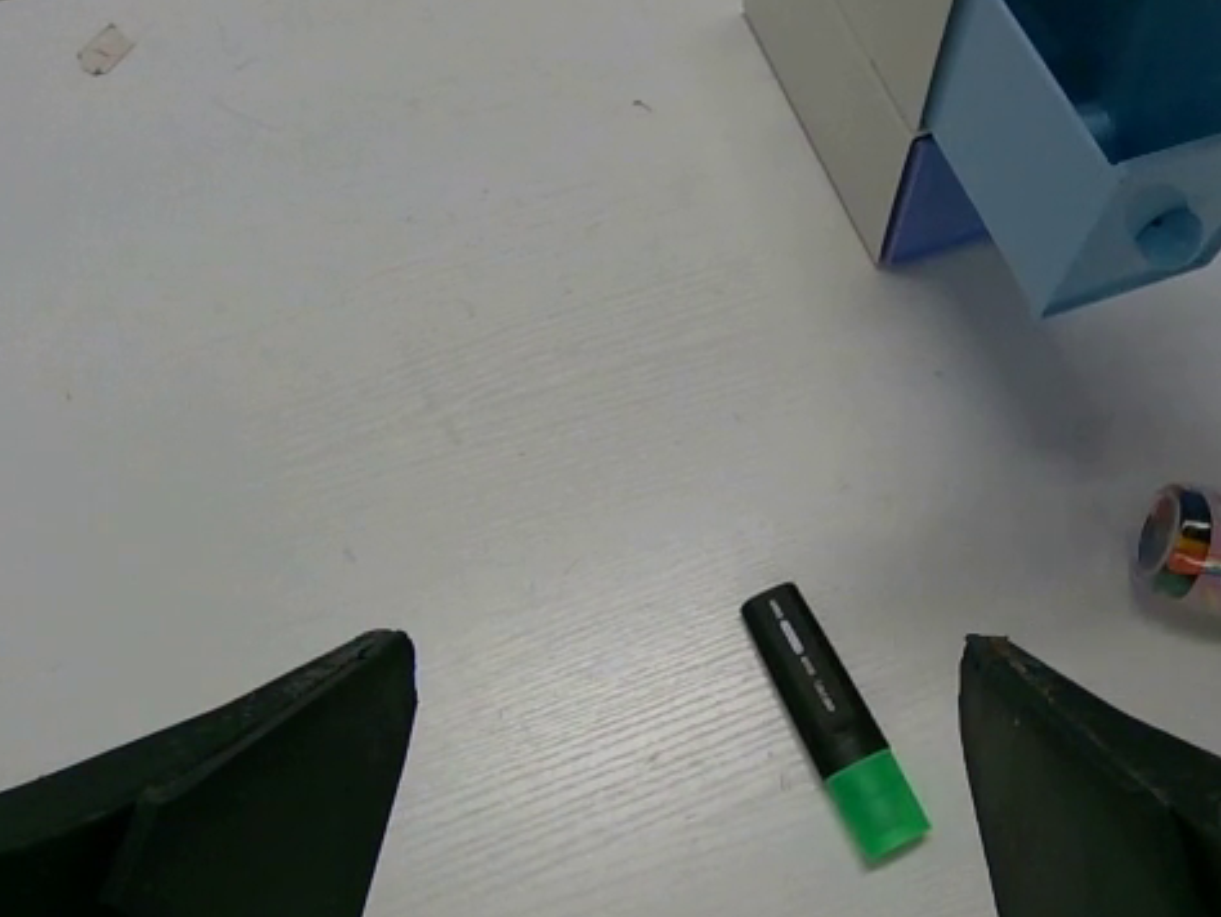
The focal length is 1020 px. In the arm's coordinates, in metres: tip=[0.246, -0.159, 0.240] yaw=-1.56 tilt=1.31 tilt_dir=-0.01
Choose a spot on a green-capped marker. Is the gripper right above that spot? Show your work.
Green-capped marker: at (848, 750)
Spot straight below the gripper: (663, 856)
Gap right in the picture ≈ 0.065 m
Gap up in the picture ≈ 0.034 m
Picture right, in the arm's axes = (cos(yaw), sin(yaw)) = (cos(-1.56), sin(-1.56)) = (0.011, -1.000)
Picture up, in the arm's axes = (-sin(yaw), cos(yaw)) = (1.000, 0.011)
Move = gap right × picture right + gap up × picture up = 0.065 × (0.011, -1.000) + 0.034 × (1.000, 0.011) = (0.035, -0.065) m
Goal = tip + move = (0.246, -0.159) + (0.035, -0.065) = (0.281, -0.224) m
Length of the move = √(0.035² + (-0.065)²) = 0.074 m
Lined up (within 0.02 m)? 0.074 ≥ 0.02, so no
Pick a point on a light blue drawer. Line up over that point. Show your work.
Light blue drawer: at (1116, 122)
Spot straight below the gripper: (663, 856)
Gap right in the picture ≈ 0.163 m
Gap up in the picture ≈ 0.255 m
Picture right, in the arm's axes = (cos(yaw), sin(yaw)) = (cos(-1.56), sin(-1.56)) = (0.011, -1.000)
Picture up, in the arm's axes = (-sin(yaw), cos(yaw)) = (1.000, 0.011)
Move = gap right × picture right + gap up × picture up = 0.163 × (0.011, -1.000) + 0.255 × (1.000, 0.011) = (0.257, -0.160) m
Goal = tip + move = (0.246, -0.159) + (0.257, -0.160) = (0.503, -0.319) m
Length of the move = √(0.257² + (-0.160)²) = 0.303 m
Already lined up (within 0.02 m)? 0.303 ≥ 0.02, so no
